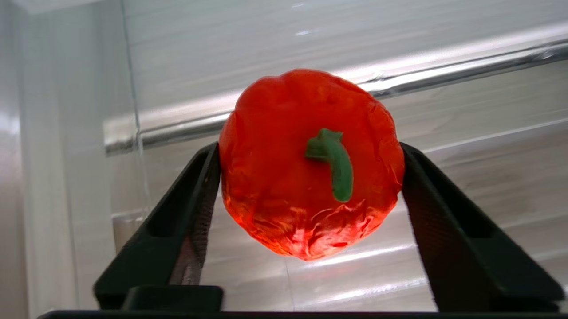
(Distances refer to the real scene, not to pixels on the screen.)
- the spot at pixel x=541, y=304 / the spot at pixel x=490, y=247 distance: 0.014 meters
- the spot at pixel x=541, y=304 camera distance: 0.064 meters
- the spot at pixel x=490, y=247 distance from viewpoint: 0.073 meters
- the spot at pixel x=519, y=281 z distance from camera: 0.066 meters
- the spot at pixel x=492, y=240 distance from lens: 0.075 meters
